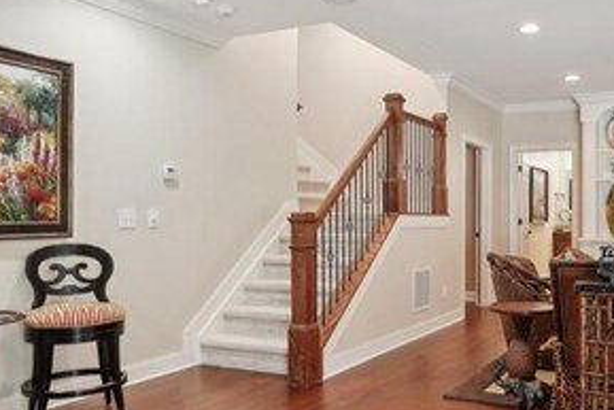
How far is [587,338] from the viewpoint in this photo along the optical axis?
2591mm

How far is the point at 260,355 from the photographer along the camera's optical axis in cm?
458

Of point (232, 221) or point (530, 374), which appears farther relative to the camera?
point (232, 221)

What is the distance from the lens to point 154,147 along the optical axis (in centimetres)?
456

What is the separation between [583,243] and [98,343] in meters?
5.47

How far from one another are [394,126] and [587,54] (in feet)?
6.16

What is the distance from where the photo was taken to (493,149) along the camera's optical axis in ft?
25.6

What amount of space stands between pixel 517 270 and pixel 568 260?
2.38 feet

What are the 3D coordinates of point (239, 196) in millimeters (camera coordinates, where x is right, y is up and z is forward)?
(-513, 65, 5237)

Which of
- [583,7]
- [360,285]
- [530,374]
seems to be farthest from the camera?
[360,285]

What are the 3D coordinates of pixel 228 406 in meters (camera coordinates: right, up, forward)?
(-0.44, -1.19, 3.78)

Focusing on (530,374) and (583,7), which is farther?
(583,7)

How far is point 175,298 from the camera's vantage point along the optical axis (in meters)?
4.72

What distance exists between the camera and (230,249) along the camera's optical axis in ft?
16.9

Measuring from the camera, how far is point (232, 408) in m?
3.73

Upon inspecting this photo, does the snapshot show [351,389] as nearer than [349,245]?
Yes

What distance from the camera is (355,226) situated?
198 inches

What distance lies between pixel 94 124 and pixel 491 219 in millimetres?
5192

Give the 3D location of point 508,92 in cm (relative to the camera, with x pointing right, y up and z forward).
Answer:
(240, 134, 707)

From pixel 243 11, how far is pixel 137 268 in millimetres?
1891

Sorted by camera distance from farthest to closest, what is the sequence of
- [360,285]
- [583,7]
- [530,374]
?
1. [360,285]
2. [583,7]
3. [530,374]

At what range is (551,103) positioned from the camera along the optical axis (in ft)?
24.8

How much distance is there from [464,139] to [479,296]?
7.13 ft
